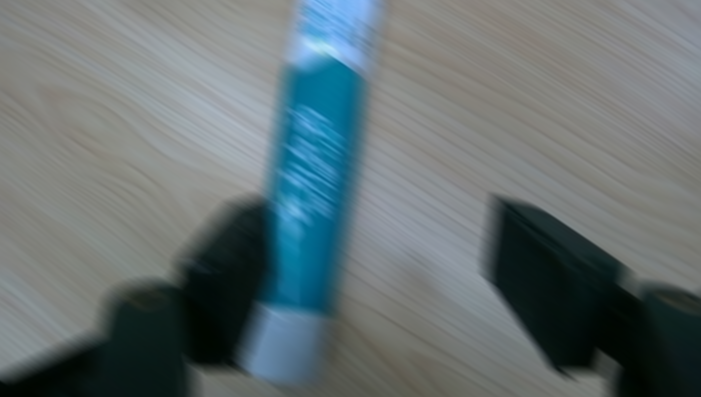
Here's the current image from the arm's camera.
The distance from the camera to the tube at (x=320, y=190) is 5 in.
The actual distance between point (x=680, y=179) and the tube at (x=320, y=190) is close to 7 in.
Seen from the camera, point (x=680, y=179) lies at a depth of 6 in.
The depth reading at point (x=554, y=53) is 7 in.
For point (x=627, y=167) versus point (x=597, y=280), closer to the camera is point (x=597, y=280).
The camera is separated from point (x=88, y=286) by 6 in.
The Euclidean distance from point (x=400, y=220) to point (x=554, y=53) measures 5 in.
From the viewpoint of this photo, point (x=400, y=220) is 6 in away.
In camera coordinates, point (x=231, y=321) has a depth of 3 in.
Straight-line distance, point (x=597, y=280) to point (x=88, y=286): 7 in.
